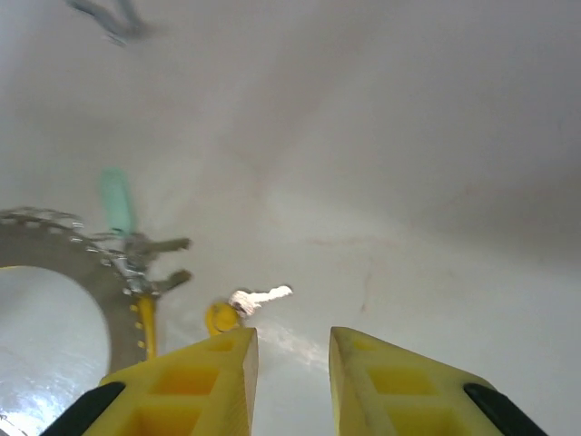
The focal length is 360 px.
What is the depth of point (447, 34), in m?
0.166
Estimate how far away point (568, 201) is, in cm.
15.1
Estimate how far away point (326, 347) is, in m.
0.190
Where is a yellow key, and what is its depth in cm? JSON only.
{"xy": [221, 318], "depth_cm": 21.2}
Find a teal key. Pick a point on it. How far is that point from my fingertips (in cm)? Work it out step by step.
Where the fingertips would meet: at (293, 345), depth ≈ 9.4 cm
Teal key: at (116, 203), depth ≈ 24.0 cm
Ahead = object depth - fingertip depth = 24.0 - 9.4 = 14.6 cm
Right of the fingertips ≈ -11.8 cm
Down from the fingertips ≈ -4.4 cm
Straight-line distance = √(ahead² + right² + down²) = √(14.6² + (-11.8)² + (-4.4)²) = 19.3 cm
